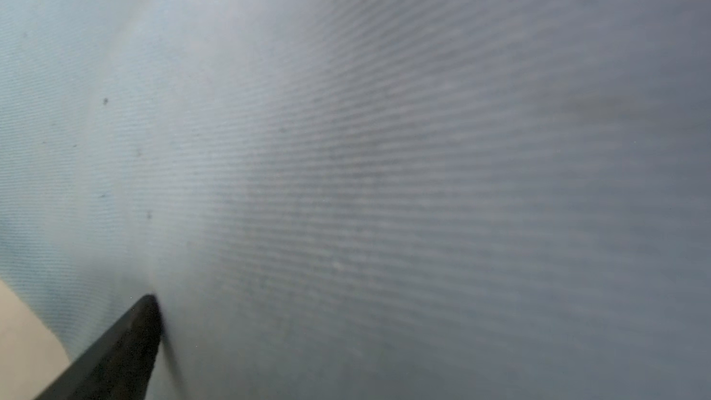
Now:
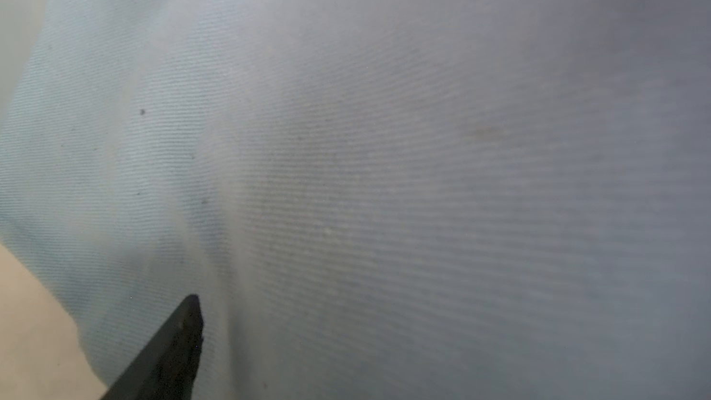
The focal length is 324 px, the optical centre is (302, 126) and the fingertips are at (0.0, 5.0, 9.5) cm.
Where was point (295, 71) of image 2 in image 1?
[266, 36]
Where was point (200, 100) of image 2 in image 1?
[156, 84]
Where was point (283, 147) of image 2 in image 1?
[263, 145]
